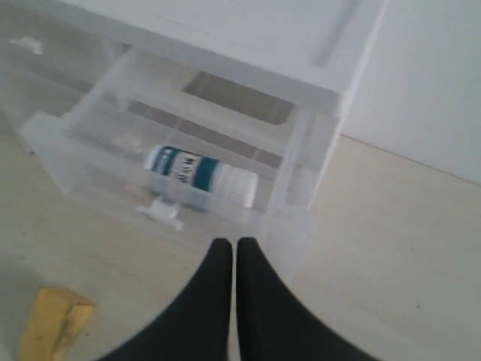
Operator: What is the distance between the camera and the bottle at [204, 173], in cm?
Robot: Around 23.3 cm.
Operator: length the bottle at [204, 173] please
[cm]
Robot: I'd say 7.5 cm.
